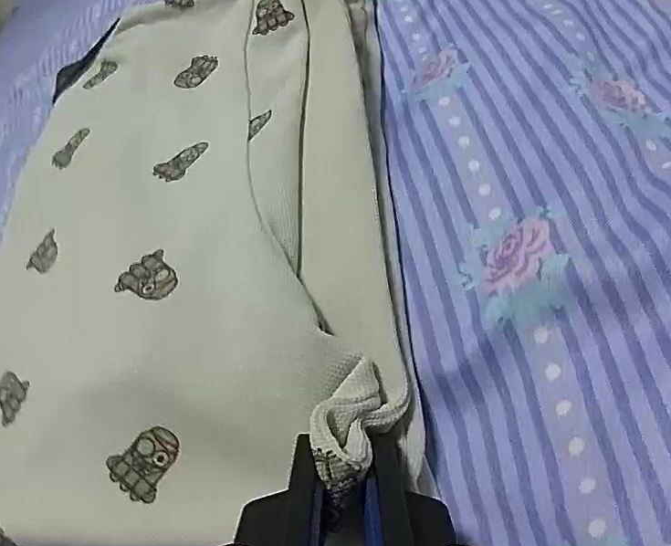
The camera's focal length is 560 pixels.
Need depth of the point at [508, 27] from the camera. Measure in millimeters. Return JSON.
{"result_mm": 182}

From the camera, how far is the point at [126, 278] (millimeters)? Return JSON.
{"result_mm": 164}

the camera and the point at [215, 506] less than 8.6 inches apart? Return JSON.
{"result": true}

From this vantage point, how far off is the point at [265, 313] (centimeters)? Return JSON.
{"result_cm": 13.7}

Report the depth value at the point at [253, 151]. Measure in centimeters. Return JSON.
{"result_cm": 17.5}

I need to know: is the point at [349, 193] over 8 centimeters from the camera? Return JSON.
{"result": true}

